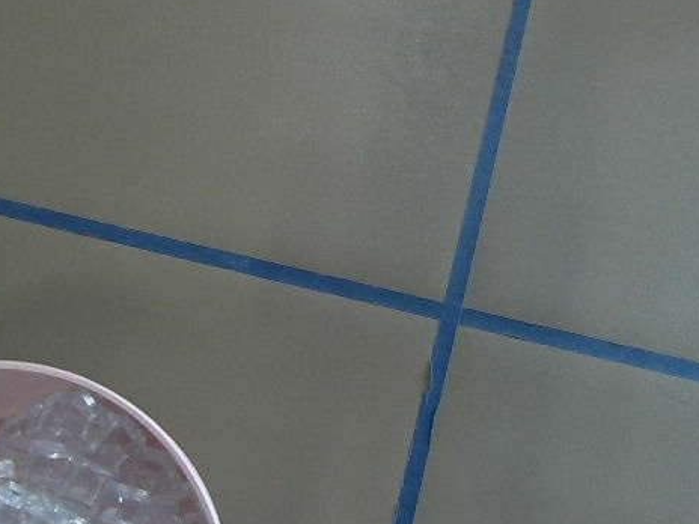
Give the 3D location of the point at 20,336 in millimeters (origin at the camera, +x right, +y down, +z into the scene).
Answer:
(-186, 42, 385)

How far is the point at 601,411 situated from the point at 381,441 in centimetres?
11.9

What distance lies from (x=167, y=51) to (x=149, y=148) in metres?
0.06

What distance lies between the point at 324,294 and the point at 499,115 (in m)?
0.14

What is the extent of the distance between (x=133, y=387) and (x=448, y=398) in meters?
0.17

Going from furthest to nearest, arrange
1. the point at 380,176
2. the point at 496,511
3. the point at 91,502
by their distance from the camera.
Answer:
the point at 380,176, the point at 496,511, the point at 91,502

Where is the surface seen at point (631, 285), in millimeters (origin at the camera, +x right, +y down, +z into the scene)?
(155, 13, 389)

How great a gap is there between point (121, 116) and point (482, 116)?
0.21 m

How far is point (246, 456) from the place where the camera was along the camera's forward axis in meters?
0.37

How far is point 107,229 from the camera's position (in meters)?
0.40

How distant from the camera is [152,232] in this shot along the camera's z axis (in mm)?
396

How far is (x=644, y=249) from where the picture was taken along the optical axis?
0.39 m

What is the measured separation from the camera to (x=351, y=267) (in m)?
0.39

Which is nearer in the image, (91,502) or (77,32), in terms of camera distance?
(91,502)

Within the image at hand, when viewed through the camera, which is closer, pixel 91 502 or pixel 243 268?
pixel 91 502

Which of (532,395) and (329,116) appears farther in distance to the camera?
(329,116)

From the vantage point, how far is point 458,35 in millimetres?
417

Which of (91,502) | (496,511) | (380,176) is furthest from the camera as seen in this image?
(380,176)

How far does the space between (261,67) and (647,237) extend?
0.24 meters

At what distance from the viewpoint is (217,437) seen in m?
0.38

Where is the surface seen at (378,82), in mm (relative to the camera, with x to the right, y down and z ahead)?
(17, -105, 412)

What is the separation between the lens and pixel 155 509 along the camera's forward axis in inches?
12.45

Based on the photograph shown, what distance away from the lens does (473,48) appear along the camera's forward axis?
41.5cm
